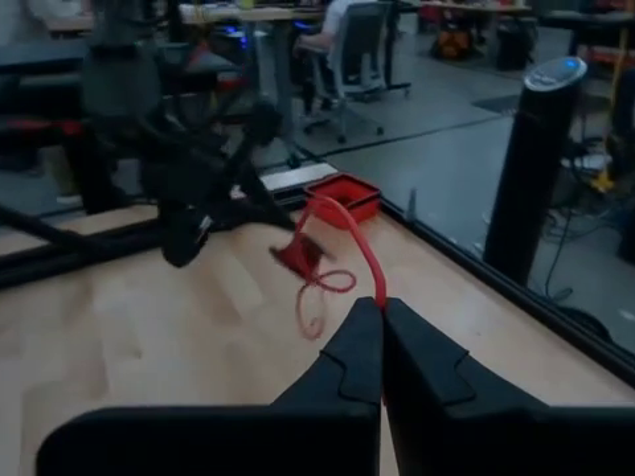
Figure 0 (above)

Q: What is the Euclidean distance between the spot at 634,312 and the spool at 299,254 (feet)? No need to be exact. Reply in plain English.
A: Between the spot at 634,312 and the spool at 299,254, the distance is 6 feet.
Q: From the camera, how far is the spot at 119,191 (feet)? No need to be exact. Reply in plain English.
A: From the lens, the spot at 119,191 is about 4 feet away.
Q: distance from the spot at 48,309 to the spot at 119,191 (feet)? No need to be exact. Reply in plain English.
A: The real-world distance between the spot at 48,309 and the spot at 119,191 is approximately 2 feet.
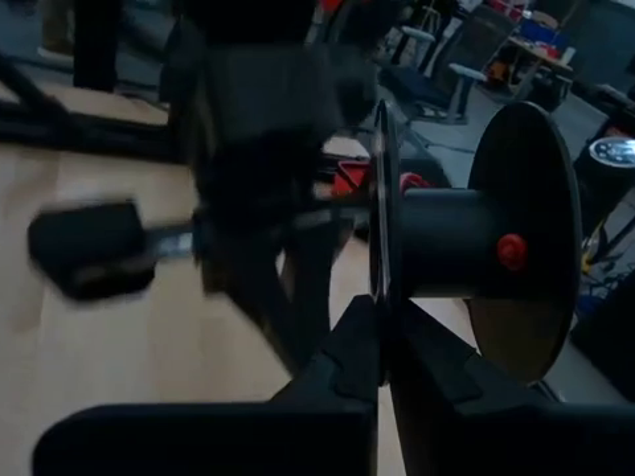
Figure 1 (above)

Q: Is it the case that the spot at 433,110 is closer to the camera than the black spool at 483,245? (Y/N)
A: N
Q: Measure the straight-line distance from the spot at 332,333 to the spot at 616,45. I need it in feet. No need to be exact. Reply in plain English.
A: The vector from the spot at 332,333 to the spot at 616,45 has a length of 20 feet.
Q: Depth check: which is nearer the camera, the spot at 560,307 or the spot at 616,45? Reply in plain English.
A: From the camera's viewpoint, the closer of the spot at 560,307 and the spot at 616,45 is the spot at 560,307.
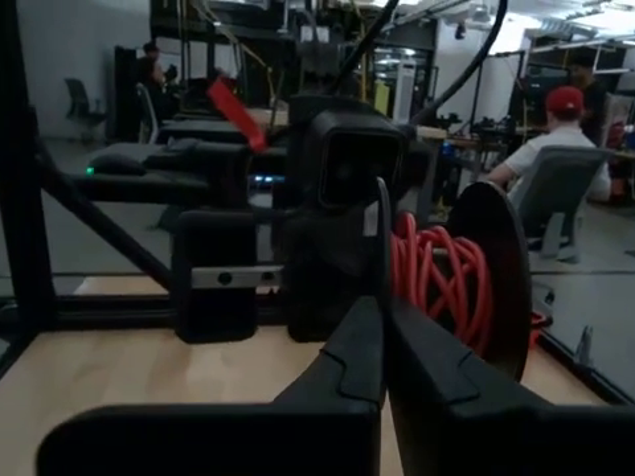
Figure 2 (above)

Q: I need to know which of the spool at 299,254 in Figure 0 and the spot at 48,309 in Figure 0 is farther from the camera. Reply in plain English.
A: Between the spool at 299,254 in Figure 0 and the spot at 48,309 in Figure 0, the one lying at greater depth is the spot at 48,309 in Figure 0.
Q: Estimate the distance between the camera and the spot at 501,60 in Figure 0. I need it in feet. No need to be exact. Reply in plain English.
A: The spot at 501,60 in Figure 0 appears at a camera distance of 17 feet.
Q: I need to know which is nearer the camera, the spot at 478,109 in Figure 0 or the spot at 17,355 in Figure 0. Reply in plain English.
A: Depth-wise, of the spot at 478,109 in Figure 0 and the spot at 17,355 in Figure 0, the nearer is the spot at 17,355 in Figure 0.
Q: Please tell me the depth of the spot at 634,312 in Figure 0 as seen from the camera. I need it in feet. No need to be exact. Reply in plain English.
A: The photo places the spot at 634,312 in Figure 0 at a depth of 6 feet.
